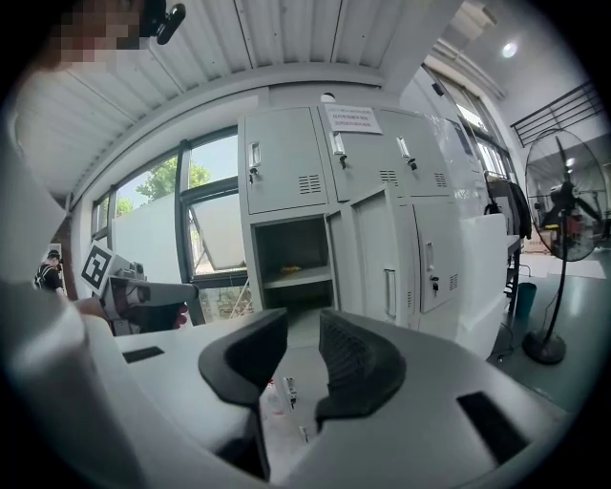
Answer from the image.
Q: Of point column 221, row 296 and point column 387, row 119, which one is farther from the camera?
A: The farther one is point column 221, row 296.
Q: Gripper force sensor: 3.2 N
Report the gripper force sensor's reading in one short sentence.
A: The gripper force sensor reads 3.2 N.
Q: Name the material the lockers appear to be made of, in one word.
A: Metal
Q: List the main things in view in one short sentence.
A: There are grey lockers, a standing fan, windows, a person in the background and a gripper with black jaws.
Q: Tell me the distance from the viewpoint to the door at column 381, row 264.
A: That's 265 millimetres.
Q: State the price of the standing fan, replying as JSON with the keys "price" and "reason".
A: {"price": null, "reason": "The price can't be told from the photo."}
